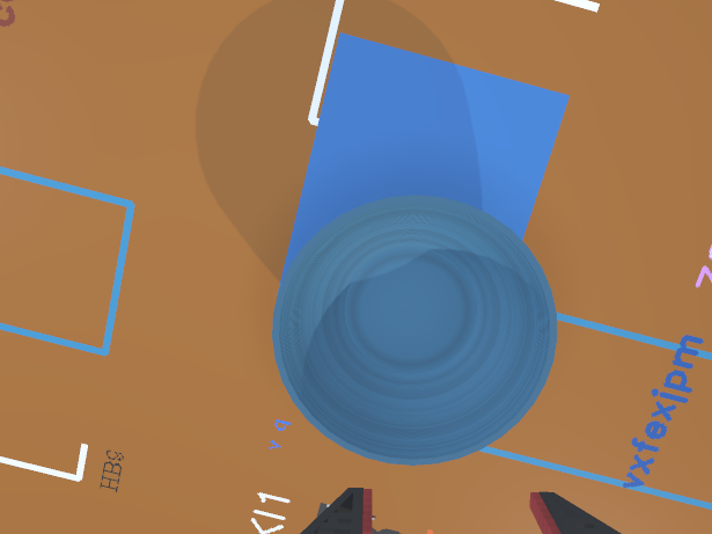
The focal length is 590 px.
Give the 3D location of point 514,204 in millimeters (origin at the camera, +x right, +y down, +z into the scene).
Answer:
(74, -29, 272)

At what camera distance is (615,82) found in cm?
25.8

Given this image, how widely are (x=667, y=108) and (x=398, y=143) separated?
0.121 metres

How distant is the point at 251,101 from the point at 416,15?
0.270ft

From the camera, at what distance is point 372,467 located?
307 millimetres

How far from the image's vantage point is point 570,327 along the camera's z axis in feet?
0.934

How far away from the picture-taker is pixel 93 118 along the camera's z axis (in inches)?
10.69

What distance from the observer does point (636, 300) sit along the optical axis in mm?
280

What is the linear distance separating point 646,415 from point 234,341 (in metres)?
0.209

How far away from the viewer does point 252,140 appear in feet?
0.888

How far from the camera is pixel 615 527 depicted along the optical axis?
0.309 meters

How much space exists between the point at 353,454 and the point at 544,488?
0.330 feet

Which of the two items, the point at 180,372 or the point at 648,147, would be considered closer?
the point at 648,147

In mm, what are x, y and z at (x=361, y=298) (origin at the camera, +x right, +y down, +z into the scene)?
(3, 15, 282)

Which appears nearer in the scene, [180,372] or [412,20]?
[412,20]

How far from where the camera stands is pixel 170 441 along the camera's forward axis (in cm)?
30.9
